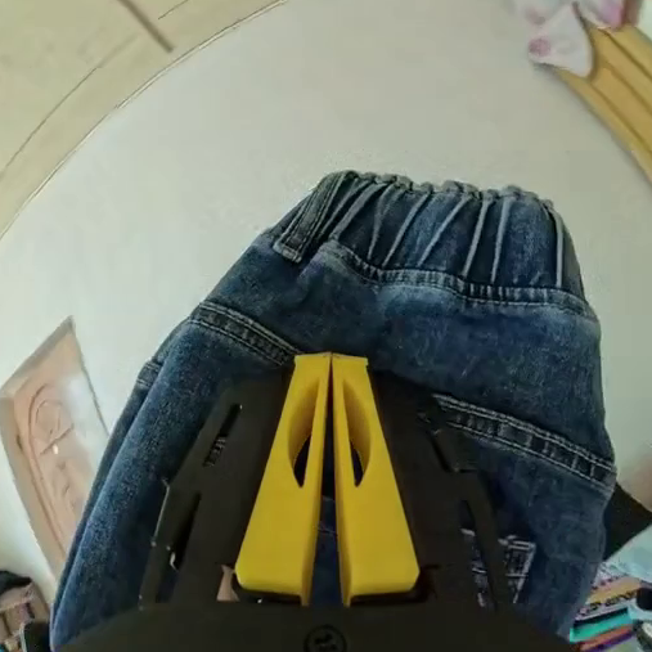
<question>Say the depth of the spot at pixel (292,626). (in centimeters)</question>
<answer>approx. 4.2 cm</answer>
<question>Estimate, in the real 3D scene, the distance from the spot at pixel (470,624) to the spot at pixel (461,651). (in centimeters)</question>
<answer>approx. 0.5 cm</answer>
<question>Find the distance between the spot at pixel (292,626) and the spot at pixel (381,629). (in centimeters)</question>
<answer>approx. 1.4 cm</answer>
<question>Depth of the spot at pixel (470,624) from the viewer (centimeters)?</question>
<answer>approx. 4.1 cm</answer>
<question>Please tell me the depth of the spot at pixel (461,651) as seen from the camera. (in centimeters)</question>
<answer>approx. 3.8 cm</answer>
